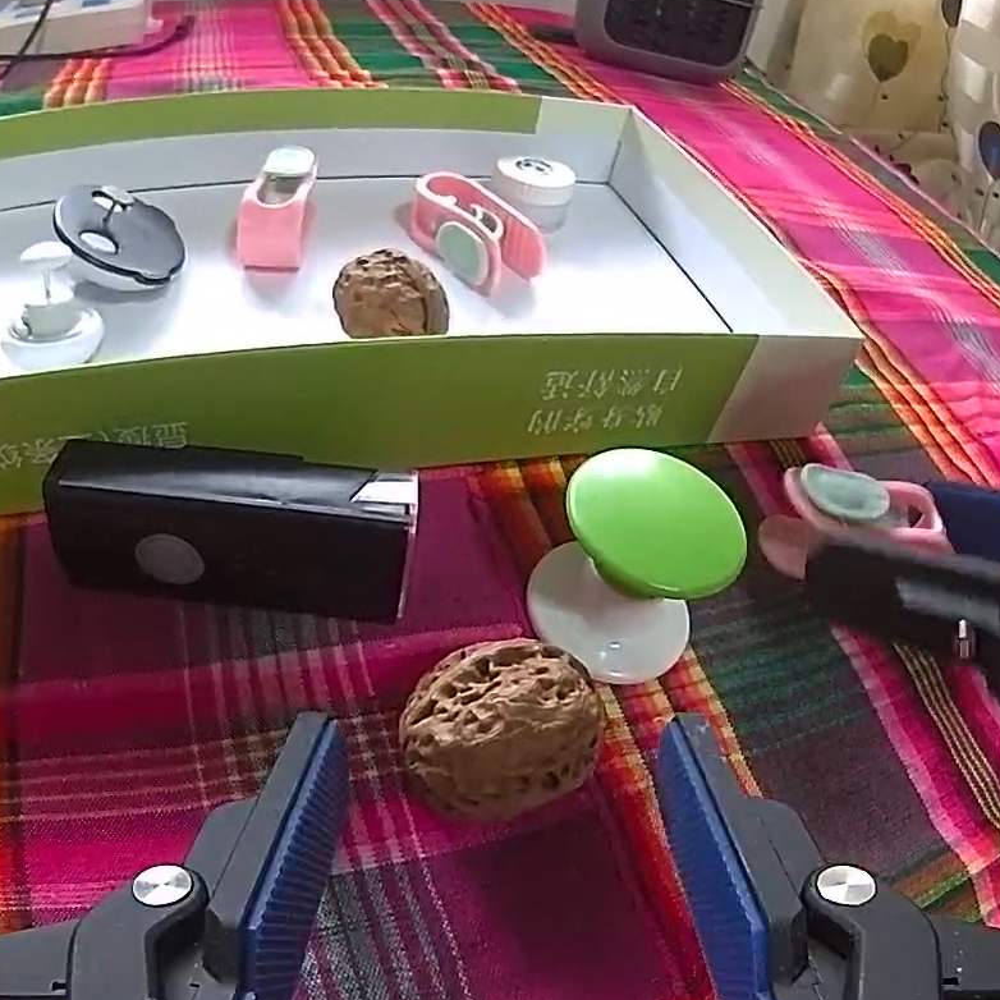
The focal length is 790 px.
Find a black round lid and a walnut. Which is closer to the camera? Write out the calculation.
Black round lid: at (106, 226), depth ~ 18.2 cm
Walnut: at (504, 723), depth ~ 10.8 cm
Comparison: 10.8 < 18.2
Answer: walnut
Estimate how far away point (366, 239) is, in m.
0.228
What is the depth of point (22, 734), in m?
0.116
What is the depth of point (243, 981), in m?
0.067
